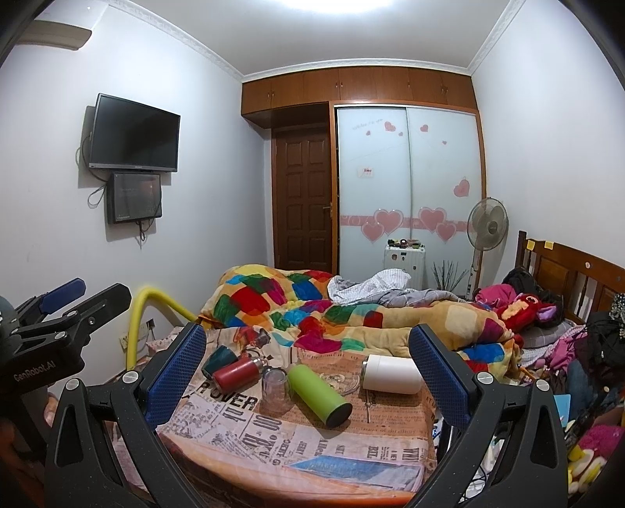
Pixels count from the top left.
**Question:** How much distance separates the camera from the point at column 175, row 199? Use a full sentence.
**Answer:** Measured from the camera, the point at column 175, row 199 is 1.588 m away.

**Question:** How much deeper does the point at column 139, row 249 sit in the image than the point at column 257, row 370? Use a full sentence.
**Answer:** The distance from the camera to the point at column 139, row 249 exceeds that to the point at column 257, row 370 by 0.748 m.

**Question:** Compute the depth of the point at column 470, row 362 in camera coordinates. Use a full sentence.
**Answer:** The point at column 470, row 362 is at a depth of 0.601 m.

